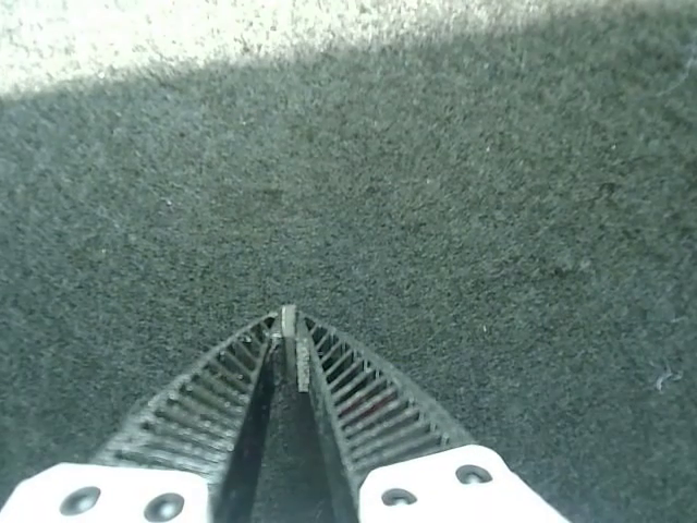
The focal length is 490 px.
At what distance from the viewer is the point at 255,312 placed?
0.487 ft

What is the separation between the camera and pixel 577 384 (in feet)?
0.478

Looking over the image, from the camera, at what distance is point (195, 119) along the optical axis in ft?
0.479

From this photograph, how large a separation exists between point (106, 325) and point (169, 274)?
2.5cm

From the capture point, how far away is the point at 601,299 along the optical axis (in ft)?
0.474

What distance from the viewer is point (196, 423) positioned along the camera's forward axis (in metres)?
0.090

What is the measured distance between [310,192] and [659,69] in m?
0.105

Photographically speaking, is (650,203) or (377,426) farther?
(650,203)

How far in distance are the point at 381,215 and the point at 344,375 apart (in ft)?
0.184

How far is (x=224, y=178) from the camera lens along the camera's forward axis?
0.147 meters

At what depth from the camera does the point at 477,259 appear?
0.145 meters

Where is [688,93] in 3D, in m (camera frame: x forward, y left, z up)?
(0.140, -0.100, 0.046)

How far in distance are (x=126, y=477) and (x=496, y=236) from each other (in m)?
0.112

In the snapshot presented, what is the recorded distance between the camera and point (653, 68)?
0.140m

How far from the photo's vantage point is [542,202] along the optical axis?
14.4 cm

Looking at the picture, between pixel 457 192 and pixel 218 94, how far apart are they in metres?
0.076

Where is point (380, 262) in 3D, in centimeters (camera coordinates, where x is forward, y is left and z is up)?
(14.6, -1.3, -0.2)

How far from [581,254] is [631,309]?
22mm

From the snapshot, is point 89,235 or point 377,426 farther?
point 89,235

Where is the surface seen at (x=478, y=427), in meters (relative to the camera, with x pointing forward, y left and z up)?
(0.148, -0.042, -0.052)

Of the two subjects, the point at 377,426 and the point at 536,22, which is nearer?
the point at 377,426
